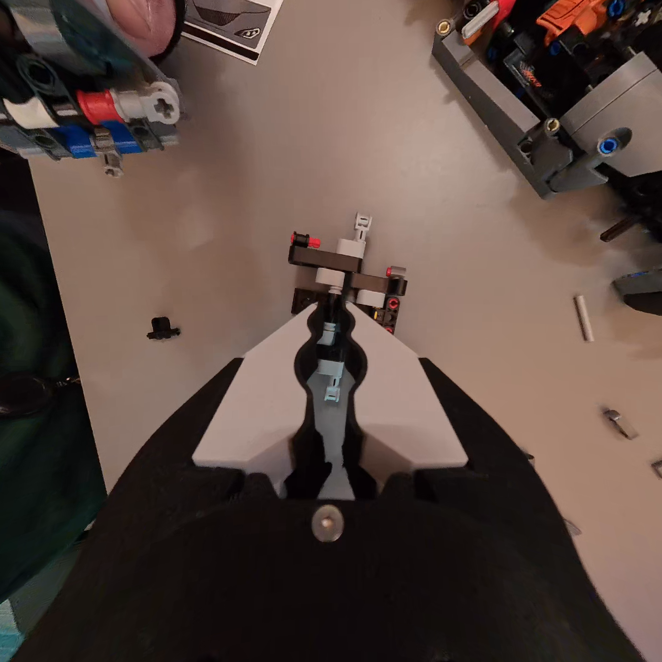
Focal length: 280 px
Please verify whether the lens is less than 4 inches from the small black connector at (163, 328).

no

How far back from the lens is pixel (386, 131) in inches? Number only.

6.2

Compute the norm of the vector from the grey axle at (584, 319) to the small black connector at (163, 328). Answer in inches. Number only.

9.7

